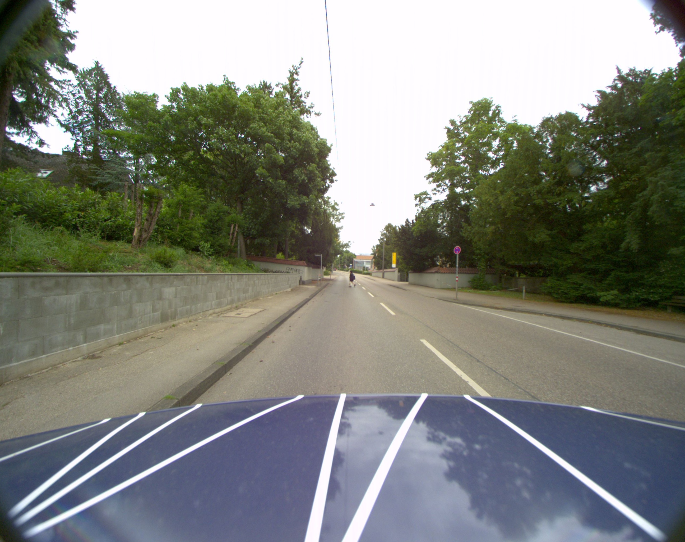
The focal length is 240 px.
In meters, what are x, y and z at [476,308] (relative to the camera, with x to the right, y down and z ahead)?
(6.32, 1.66, 11.44)

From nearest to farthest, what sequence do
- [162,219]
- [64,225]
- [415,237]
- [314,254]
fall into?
1. [64,225]
2. [162,219]
3. [415,237]
4. [314,254]

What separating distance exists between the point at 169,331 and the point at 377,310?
6.89 metres

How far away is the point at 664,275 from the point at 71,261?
19527 mm

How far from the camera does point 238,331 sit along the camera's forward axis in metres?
6.05

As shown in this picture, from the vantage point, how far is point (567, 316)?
9301 millimetres

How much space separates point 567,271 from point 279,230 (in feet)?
59.1

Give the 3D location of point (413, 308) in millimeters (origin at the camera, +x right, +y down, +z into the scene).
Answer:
(3033, 1506, 10492)

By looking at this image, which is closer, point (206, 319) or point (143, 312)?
point (143, 312)

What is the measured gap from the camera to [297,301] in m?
12.1

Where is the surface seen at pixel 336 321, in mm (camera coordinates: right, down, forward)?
(-257, 1560, 7797)

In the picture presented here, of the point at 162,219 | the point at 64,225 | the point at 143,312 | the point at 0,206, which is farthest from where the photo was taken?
the point at 162,219

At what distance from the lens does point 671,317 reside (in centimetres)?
908

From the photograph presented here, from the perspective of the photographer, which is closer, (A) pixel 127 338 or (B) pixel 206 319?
(A) pixel 127 338

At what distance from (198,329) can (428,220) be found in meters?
22.6

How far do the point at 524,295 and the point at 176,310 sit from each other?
20.7 m

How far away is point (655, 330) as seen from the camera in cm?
711

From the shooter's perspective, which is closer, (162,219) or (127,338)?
(127,338)

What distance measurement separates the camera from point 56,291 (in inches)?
129

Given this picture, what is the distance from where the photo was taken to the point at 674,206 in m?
7.67

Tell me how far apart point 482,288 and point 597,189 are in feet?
32.5

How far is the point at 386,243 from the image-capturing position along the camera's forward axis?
6254 cm

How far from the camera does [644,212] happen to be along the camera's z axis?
9410mm
